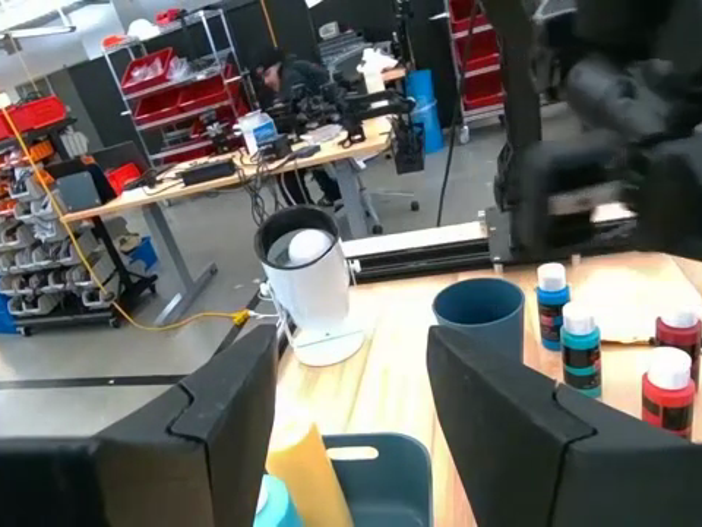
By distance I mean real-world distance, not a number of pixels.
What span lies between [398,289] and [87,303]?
2.647m

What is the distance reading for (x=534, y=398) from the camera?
0.071 m

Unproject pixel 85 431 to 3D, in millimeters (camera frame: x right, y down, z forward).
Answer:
(-1177, 742, 1986)

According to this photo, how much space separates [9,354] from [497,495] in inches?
141.07

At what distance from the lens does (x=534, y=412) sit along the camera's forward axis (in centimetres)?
6.7

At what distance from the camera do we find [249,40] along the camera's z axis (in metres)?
4.477

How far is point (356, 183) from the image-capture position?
255.9cm

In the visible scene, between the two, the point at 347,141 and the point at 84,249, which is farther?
the point at 84,249

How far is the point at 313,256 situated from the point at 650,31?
387mm

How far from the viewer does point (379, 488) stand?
16.54 inches

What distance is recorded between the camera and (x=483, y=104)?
13.908 feet

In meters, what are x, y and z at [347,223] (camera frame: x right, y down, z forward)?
(-0.030, -0.235, 2.786)

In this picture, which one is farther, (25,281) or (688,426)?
(25,281)

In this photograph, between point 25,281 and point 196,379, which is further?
point 25,281

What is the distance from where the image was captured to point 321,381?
0.610 meters

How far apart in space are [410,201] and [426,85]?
1130 mm

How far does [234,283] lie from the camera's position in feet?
9.719
